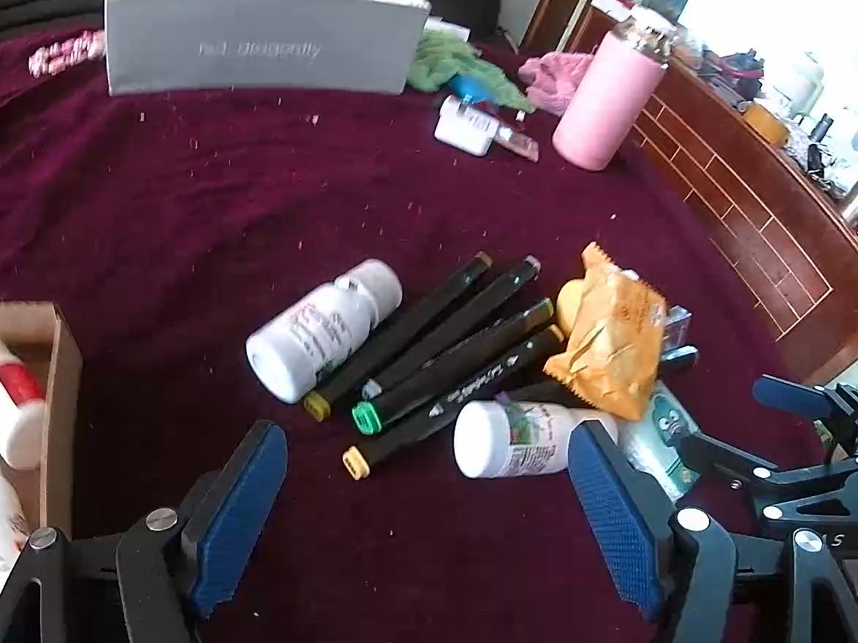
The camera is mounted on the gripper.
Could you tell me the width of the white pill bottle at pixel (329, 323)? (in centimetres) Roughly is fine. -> 3 centimetres
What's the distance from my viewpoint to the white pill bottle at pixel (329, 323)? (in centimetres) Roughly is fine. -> 19 centimetres
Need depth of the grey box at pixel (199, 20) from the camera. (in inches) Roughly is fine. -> 11 inches
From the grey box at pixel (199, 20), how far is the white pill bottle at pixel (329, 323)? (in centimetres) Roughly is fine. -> 29 centimetres
